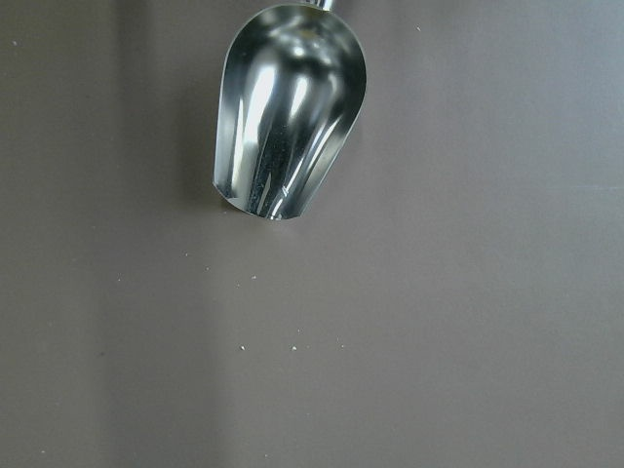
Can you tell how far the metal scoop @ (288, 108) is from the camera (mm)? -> Approximately 312 mm
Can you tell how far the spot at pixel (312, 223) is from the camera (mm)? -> Approximately 343 mm
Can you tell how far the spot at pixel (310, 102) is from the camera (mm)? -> Approximately 313 mm
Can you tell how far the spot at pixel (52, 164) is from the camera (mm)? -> Approximately 333 mm
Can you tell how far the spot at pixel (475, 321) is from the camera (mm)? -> Approximately 352 mm
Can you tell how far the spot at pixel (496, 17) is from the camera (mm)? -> Approximately 342 mm
